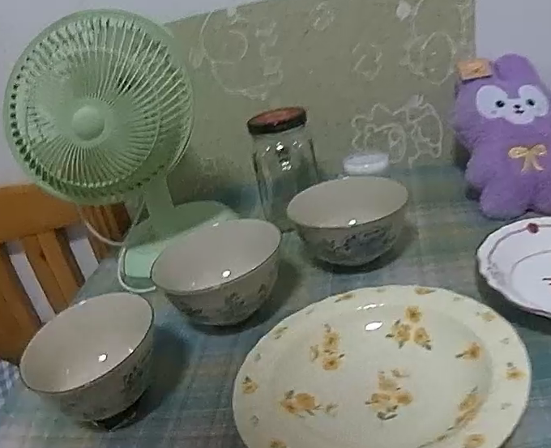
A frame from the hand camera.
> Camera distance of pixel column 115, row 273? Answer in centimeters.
I'd estimate 63.7 centimeters.
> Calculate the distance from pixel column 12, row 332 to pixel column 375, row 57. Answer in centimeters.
approx 87.8 centimeters
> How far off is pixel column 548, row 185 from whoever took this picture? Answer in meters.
0.514 meters from the camera.
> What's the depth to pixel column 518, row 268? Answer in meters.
I'd estimate 0.432 meters.
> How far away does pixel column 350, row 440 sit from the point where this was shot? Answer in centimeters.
Looks like 30.5 centimeters.
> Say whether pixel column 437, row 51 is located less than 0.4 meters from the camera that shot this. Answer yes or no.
no
